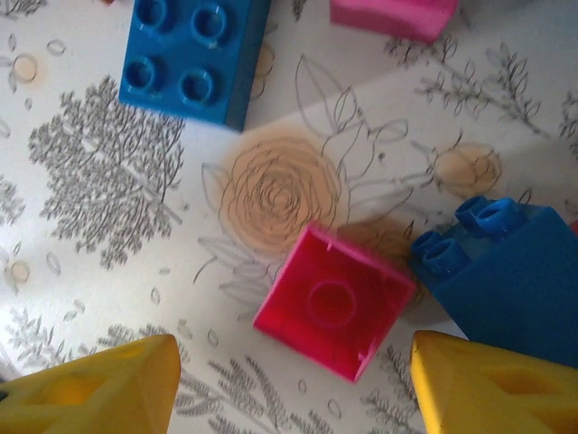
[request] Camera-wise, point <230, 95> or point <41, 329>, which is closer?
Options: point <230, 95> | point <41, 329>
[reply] point <230, 95>
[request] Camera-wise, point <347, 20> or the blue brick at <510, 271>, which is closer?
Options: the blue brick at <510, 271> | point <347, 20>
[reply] the blue brick at <510, 271>
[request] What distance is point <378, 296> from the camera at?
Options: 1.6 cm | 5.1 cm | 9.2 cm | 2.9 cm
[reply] 9.2 cm
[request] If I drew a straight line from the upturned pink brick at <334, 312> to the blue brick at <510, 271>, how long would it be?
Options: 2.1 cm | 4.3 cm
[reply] 4.3 cm
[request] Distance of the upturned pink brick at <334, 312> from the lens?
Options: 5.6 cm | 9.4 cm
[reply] 9.4 cm
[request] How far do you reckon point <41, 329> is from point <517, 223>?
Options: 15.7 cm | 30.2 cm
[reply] 15.7 cm
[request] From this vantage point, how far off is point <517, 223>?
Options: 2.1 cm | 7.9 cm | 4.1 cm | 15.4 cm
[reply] 7.9 cm
